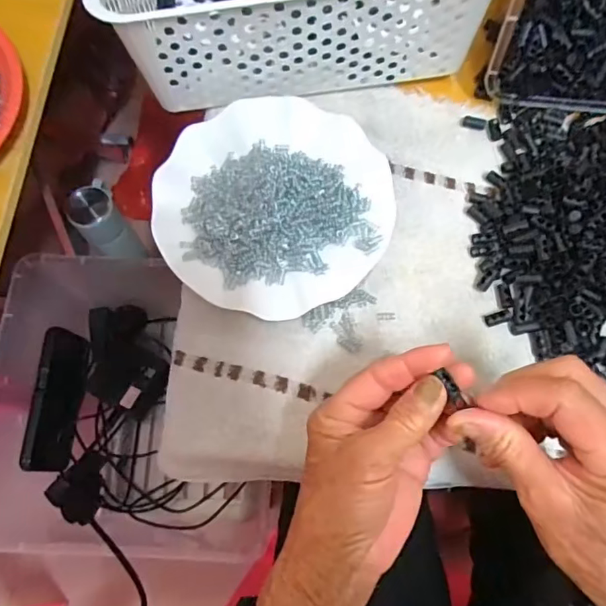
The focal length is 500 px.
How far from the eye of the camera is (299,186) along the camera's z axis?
0.40 meters

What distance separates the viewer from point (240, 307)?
366mm

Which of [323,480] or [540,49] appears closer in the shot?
[323,480]

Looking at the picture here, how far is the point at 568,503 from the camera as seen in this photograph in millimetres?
244

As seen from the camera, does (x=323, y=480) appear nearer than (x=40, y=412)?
Yes

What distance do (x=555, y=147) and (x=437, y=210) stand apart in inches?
4.43

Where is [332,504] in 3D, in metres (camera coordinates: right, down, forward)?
(0.015, 0.104, 0.260)

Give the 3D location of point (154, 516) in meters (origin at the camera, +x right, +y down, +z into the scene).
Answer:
(-0.172, 0.248, 0.587)

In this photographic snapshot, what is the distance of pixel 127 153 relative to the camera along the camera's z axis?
959 millimetres

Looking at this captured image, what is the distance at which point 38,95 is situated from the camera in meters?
0.41

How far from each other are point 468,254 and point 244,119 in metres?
0.21

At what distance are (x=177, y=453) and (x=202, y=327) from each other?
9.1 cm

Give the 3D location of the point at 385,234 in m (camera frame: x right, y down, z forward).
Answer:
(0.063, -0.052, 0.380)

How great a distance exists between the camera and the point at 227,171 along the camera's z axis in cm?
41.2

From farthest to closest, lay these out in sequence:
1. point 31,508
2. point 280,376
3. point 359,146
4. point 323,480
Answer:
point 31,508 → point 359,146 → point 280,376 → point 323,480

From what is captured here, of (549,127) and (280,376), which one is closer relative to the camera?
(280,376)

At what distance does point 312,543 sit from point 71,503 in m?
0.43

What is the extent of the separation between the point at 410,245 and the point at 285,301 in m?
0.11

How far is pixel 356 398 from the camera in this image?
0.29 meters

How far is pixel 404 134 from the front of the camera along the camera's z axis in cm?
43.6

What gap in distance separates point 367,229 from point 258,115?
0.14 meters

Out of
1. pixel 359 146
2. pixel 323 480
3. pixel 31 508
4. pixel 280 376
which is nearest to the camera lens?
pixel 323 480

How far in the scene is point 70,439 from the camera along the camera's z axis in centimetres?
61.1
